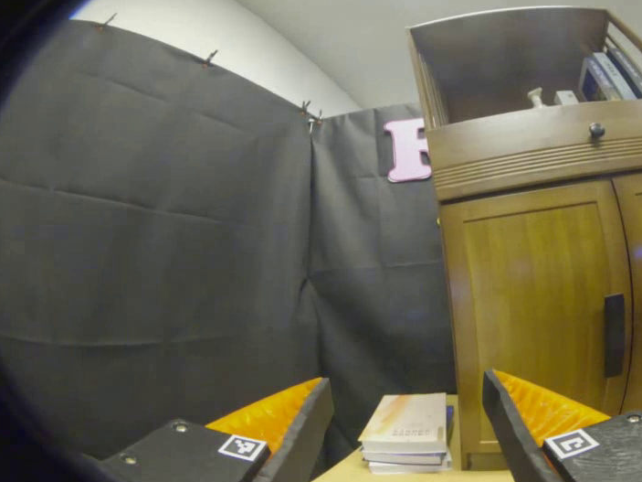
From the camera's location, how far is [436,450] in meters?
0.44

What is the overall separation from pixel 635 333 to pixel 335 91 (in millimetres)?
2557

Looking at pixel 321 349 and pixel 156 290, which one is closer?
pixel 156 290

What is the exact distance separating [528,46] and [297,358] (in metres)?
1.44

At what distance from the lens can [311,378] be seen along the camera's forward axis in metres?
1.04

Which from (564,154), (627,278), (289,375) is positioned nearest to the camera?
(627,278)

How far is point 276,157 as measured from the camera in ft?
4.10

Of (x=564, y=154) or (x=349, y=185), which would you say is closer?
(x=564, y=154)

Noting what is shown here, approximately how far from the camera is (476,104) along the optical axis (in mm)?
781

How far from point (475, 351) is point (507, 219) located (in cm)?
23.8

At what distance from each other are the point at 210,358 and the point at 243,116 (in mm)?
1049

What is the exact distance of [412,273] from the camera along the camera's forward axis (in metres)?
1.09

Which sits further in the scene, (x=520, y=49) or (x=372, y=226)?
(x=372, y=226)

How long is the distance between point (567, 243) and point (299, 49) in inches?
99.09

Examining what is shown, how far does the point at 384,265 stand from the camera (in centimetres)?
114.1

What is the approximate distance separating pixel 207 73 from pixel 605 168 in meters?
1.37

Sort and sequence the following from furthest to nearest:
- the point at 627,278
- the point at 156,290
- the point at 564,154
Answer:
the point at 156,290 → the point at 564,154 → the point at 627,278

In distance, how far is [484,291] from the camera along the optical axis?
1.232ft

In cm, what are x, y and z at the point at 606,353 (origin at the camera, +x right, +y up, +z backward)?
(36.6, -18.4, -22.1)

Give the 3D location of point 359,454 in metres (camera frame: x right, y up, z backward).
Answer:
(0.042, -0.581, -0.527)

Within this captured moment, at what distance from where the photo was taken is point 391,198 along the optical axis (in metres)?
1.20

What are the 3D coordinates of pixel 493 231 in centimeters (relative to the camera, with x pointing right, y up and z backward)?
(25.5, 1.5, -38.0)

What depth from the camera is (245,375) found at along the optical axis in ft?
2.80
